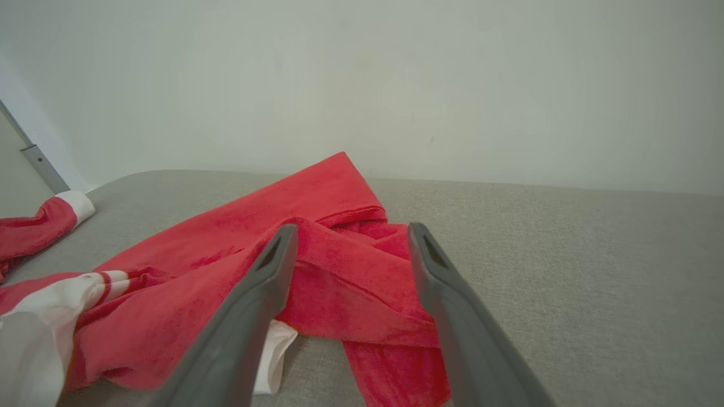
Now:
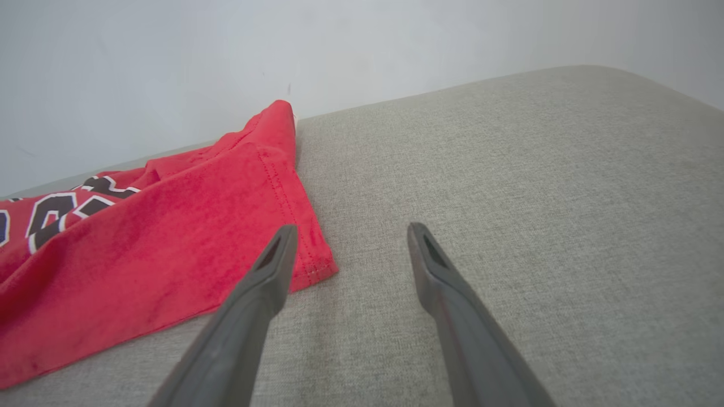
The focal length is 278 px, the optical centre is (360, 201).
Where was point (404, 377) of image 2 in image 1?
out of view
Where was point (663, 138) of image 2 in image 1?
out of view
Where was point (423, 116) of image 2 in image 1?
[597, 239]
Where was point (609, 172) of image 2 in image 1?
out of view
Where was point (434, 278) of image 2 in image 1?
on the gripper
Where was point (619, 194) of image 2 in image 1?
out of view
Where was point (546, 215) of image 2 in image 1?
out of view
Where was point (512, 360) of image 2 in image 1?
on the gripper
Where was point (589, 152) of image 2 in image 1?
out of view
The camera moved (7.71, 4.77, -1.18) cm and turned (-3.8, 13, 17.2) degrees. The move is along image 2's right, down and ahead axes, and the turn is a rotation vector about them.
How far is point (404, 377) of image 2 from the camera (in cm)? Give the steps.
Same point in image 1: out of view, so can't triangulate
Depth: about 11.0 cm
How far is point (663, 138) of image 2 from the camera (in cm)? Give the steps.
Same point in image 1: out of view, so can't triangulate
Depth: about 19.3 cm
